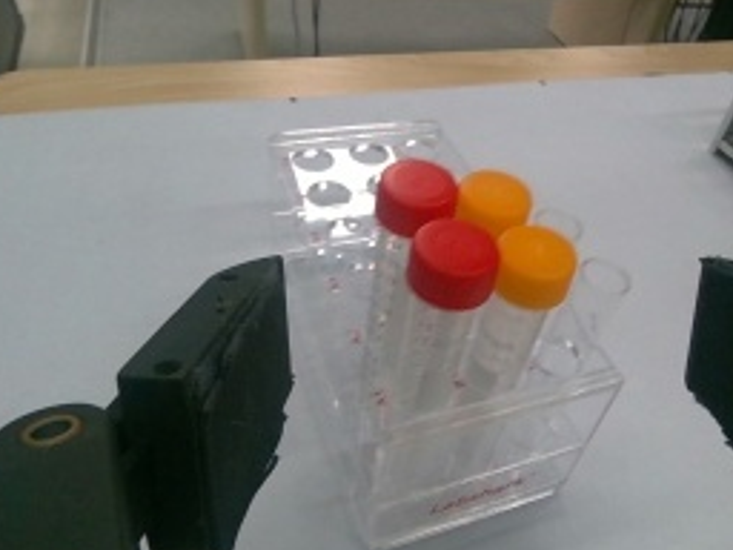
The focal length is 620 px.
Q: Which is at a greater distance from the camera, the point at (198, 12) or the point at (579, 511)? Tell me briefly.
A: The point at (198, 12), I'd say.
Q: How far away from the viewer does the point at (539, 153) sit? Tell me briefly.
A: 41.2 cm from the camera.
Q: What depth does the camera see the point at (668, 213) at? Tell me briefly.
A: Somewhere near 37.3 cm.
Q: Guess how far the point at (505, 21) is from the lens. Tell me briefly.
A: About 231.4 cm from the camera.
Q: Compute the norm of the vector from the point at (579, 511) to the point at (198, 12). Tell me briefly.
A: Best guess: 228.5 cm.
